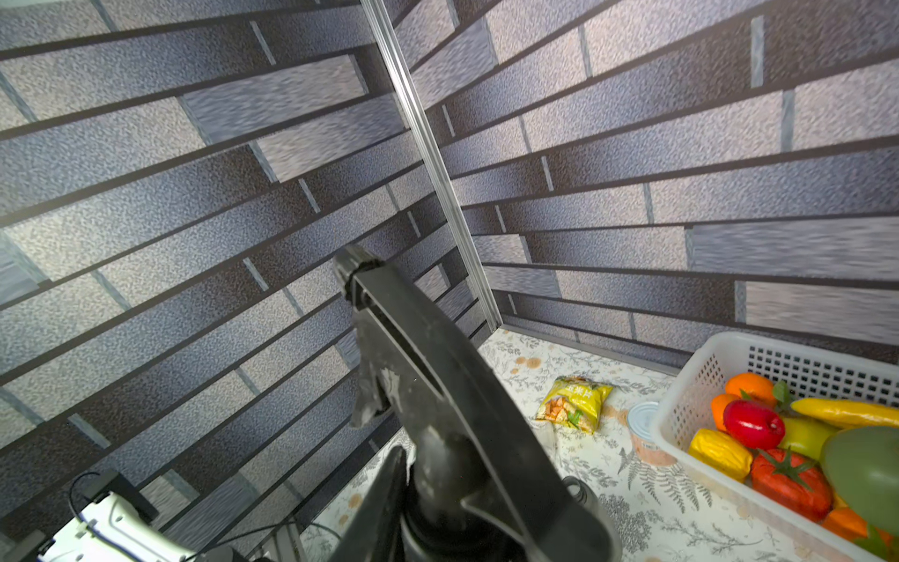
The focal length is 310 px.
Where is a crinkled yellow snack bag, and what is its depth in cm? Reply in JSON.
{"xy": [576, 396], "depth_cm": 64.5}
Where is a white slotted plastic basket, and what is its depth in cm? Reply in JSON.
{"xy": [822, 373], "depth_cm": 46.6}
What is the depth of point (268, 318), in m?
0.660
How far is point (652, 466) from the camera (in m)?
0.527
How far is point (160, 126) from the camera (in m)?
0.535
